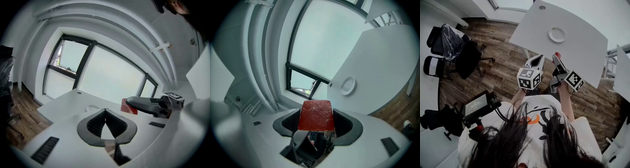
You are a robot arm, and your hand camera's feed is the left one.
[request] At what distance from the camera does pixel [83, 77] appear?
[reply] Seen from the camera, pixel [83, 77] lies at a depth of 1000 mm.
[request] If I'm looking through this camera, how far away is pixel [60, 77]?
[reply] Pixel [60, 77] lies at roughly 898 mm from the camera.
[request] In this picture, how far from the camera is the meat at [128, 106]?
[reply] The camera sees the meat at [128, 106] at a depth of 115 mm.
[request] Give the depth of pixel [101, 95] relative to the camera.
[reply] Pixel [101, 95] has a depth from the camera of 1113 mm.
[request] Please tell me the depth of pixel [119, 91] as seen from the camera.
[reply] Pixel [119, 91] is at a depth of 1170 mm.
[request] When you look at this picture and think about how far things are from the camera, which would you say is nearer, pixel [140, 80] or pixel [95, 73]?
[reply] Between pixel [140, 80] and pixel [95, 73], the lens is nearest to pixel [95, 73].
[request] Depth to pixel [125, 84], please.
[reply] The camera sees pixel [125, 84] at a depth of 1171 mm.
